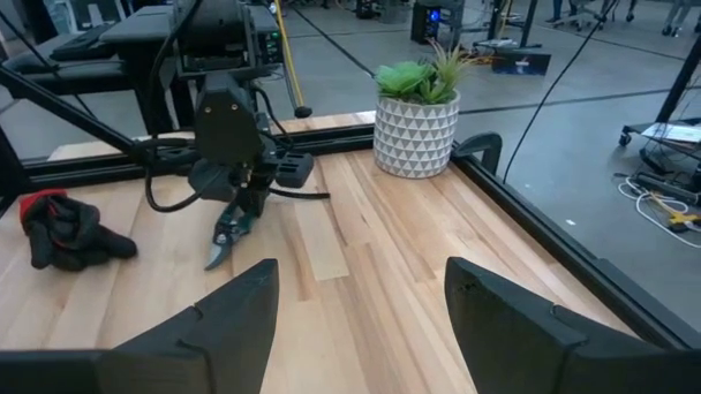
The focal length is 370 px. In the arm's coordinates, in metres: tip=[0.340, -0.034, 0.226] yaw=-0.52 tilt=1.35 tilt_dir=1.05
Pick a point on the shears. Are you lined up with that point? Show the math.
Shears: pixel (223, 235)
Spot straight below the gripper: below the image
Error right in the image ≈ -0.153 m
Error up in the image ≈ 0.308 m
Image right, in the arm's axes = (cos(yaw), sin(yaw)) = (cos(-0.52), sin(-0.52)) = (0.868, -0.497)
Image up, in the arm's axes = (-sin(yaw), cos(yaw)) = (0.497, 0.868)
Move = error right * image right + error up * image up = -0.153 * (0.868, -0.497) + 0.308 * (0.497, 0.868) = (0.020, 0.343) m
New position = tip + move = (0.340, -0.034) + (0.020, 0.343) = (0.360, 0.309) m
Length of the move = sqrt(0.020^2 + 0.343^2) = 0.344 m
Lined up (within 0.02 m)? 0.344 >= 0.02, so no
